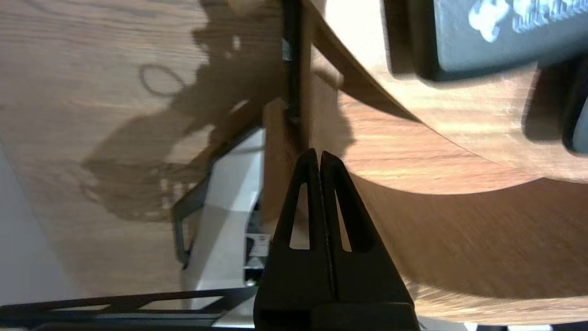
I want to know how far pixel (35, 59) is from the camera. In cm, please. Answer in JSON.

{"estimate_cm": 61.3}

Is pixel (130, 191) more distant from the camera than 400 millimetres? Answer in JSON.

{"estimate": true}

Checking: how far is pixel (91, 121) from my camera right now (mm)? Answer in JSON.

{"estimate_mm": 677}

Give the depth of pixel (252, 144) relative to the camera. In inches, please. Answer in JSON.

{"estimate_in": 18.3}

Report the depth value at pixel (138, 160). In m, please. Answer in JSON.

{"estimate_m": 0.728}

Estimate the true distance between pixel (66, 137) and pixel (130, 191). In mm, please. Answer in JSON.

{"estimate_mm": 185}

